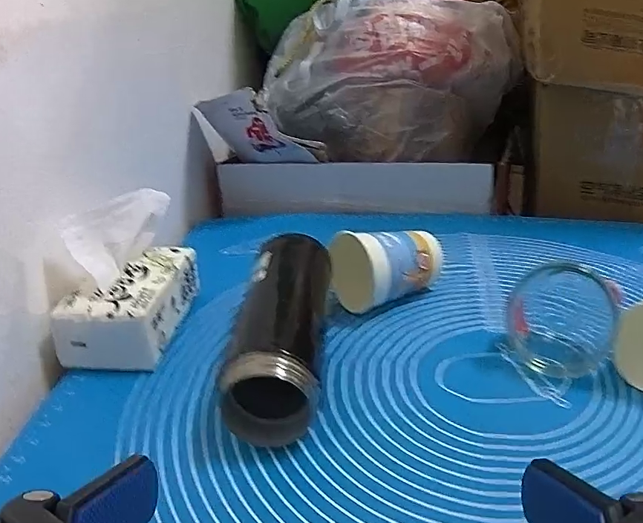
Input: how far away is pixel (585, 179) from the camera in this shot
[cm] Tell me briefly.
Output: Depth: 69.6 centimetres.
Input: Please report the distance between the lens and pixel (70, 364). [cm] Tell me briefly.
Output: 41.5 centimetres from the camera.
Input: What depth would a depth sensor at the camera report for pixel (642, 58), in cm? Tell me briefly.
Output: Approximately 53.8 centimetres.
